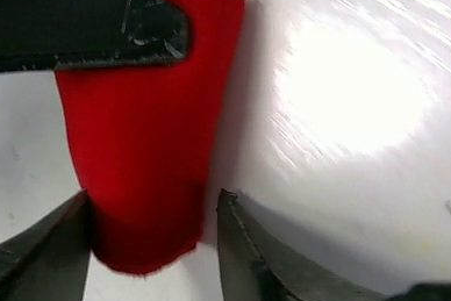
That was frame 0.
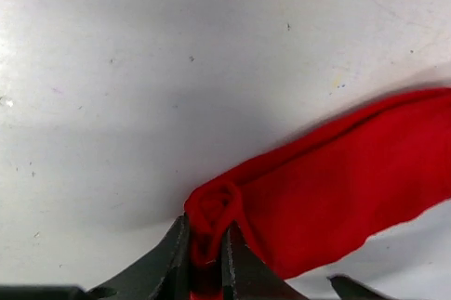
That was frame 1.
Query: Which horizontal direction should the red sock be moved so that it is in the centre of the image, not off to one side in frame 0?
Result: Right.
